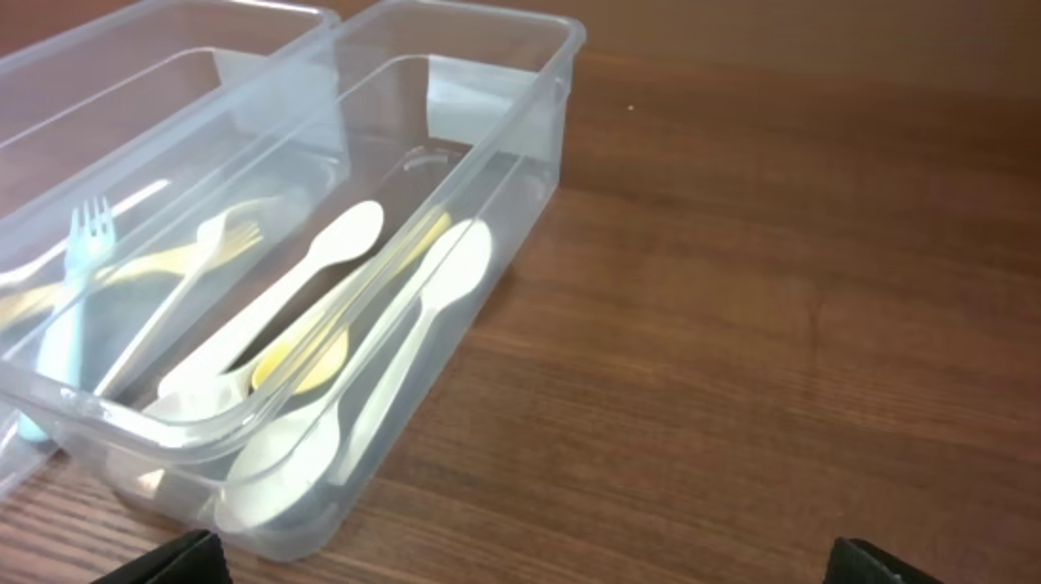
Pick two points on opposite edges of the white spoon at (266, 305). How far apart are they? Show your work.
Real span ≈ 16.0 cm
Opposite edges: (161, 394), (382, 209)
Span in pixels = sqrt((382 - 161)^2 + (394 - 209)^2) = 288 px
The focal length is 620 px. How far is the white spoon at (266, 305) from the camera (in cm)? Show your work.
Distance = focal length * real span / span in pixels = 620 * 16.0 / 288 = 34.4 cm
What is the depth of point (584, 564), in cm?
23.2
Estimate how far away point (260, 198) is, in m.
0.34
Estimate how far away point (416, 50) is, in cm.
38.7
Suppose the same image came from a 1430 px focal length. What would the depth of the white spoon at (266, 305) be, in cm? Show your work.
Distance = focal length * real span / span in pixels = 1430 * 16.0 / 288 = 79.4 cm
